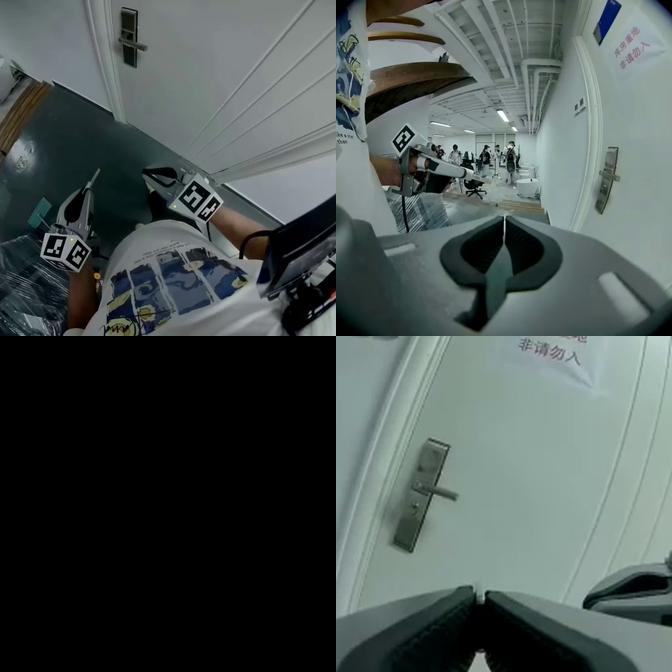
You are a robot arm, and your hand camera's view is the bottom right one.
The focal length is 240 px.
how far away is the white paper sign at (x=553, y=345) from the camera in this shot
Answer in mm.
I'd say 579 millimeters.
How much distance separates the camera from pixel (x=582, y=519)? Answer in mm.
603 millimeters.
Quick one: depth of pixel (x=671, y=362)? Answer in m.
I'd say 0.543 meters.
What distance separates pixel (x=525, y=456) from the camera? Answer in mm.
About 610 millimeters.
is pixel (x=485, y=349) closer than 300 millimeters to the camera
No
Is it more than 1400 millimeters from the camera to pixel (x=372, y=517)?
No
